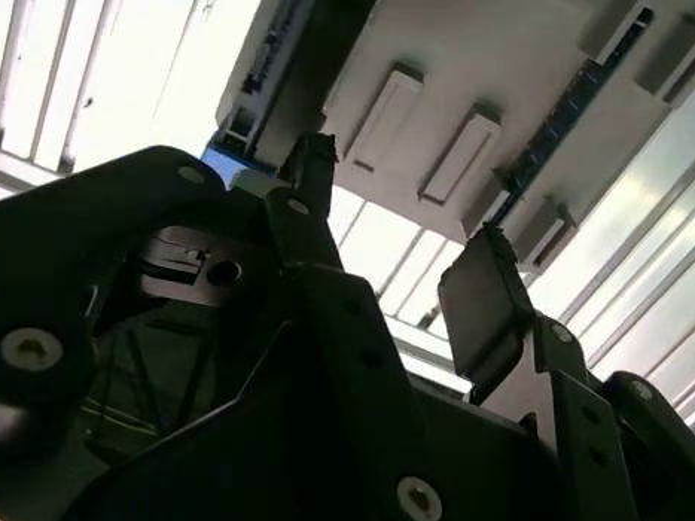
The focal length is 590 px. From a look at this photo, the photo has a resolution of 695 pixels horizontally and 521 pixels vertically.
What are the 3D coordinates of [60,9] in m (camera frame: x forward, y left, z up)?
(0.293, 0.144, 0.126)

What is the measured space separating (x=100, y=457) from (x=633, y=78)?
12.10 inches

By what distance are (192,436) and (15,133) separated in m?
0.321

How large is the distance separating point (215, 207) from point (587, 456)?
71mm

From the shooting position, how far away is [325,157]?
0.455ft

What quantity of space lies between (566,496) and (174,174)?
7.7cm

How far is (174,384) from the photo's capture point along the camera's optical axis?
52.18 inches

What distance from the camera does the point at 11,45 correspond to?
0.995 feet

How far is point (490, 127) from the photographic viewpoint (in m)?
0.299

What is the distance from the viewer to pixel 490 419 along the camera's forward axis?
0.092 m

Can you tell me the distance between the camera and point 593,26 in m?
0.281

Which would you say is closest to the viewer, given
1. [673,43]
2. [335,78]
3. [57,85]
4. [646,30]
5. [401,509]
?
[401,509]

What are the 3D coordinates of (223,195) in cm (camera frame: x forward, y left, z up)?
(10.6, 2.2, 1.2)

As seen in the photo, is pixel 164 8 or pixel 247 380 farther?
pixel 164 8

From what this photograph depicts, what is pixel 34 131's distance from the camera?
1.076 feet

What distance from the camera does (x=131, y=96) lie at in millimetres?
316

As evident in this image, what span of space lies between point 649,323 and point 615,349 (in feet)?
0.093

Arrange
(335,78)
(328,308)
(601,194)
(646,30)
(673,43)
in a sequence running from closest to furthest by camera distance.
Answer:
(328,308)
(335,78)
(646,30)
(673,43)
(601,194)

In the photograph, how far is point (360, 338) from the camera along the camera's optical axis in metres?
0.083

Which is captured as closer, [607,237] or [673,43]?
[673,43]

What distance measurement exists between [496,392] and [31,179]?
1.046ft

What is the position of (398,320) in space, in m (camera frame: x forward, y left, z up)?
(0.391, -0.033, -0.040)
